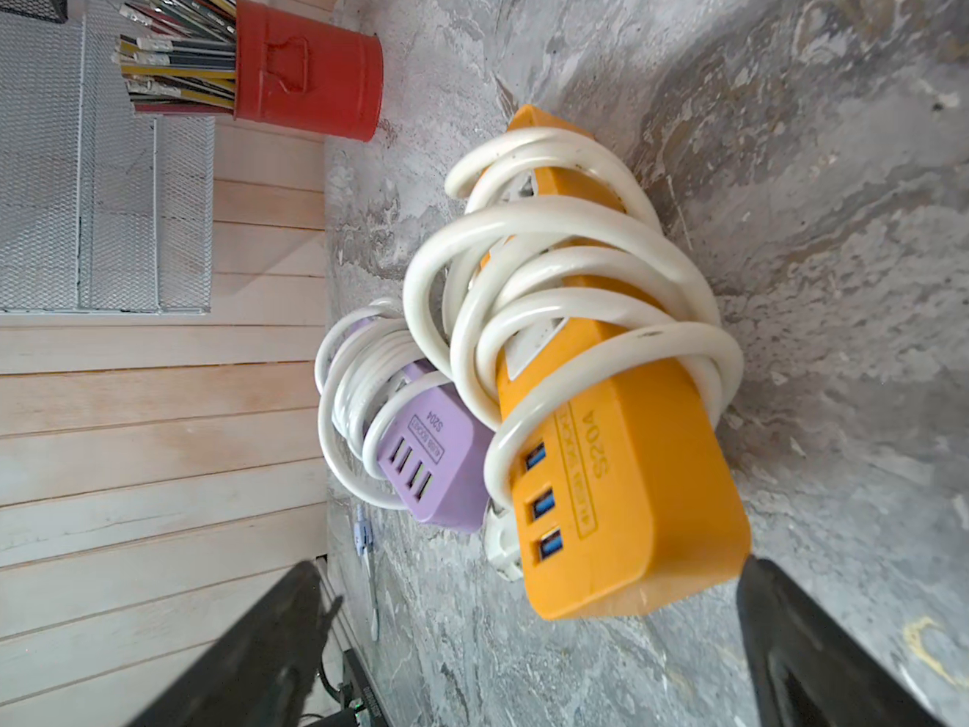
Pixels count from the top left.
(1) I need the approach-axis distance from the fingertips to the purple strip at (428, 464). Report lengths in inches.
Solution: 4.5 in.
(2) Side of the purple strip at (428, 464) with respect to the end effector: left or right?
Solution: Left.
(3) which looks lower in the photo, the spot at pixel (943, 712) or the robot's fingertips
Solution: The spot at pixel (943, 712).
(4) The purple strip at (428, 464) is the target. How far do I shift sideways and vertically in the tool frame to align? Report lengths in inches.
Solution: Left: 2.1 in / down: 3.0 in.
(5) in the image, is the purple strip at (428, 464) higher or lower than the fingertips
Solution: Higher.
